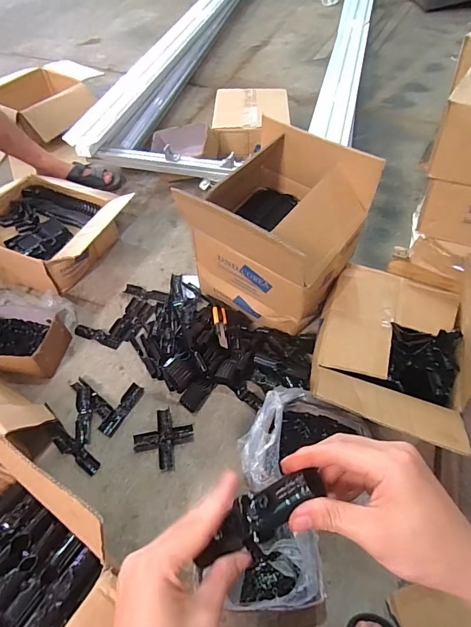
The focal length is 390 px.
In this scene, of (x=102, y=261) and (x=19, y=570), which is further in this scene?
(x=102, y=261)

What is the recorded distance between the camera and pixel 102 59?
2.07m

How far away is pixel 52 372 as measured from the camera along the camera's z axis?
3.091 feet

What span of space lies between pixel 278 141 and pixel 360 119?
884 millimetres

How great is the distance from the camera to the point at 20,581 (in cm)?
61.1

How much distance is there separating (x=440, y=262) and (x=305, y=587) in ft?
2.30

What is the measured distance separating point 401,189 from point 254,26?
1.58 m

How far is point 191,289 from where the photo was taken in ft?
3.63

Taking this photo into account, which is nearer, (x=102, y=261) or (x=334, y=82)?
(x=102, y=261)

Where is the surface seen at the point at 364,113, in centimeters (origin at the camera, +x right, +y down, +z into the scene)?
(52.9, -82.4, 162.2)

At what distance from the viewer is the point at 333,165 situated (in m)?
0.84

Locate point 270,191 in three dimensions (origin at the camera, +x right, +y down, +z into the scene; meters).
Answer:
(0.088, -0.307, 0.990)

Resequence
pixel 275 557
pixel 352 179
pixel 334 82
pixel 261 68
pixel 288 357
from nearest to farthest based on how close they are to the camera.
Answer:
pixel 275 557, pixel 352 179, pixel 288 357, pixel 334 82, pixel 261 68

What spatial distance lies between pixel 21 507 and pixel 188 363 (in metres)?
0.41

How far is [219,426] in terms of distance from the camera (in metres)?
0.87

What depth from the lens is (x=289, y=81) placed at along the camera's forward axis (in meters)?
1.93

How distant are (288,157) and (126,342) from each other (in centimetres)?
60.1

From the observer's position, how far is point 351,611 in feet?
2.19

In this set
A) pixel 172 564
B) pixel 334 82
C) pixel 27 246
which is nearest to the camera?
pixel 172 564

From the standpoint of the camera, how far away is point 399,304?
0.91 meters

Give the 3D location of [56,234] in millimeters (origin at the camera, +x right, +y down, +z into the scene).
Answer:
(-507, -224, 1115)

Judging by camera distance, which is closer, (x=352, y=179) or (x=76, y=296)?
(x=352, y=179)

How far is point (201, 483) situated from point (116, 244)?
0.78 m
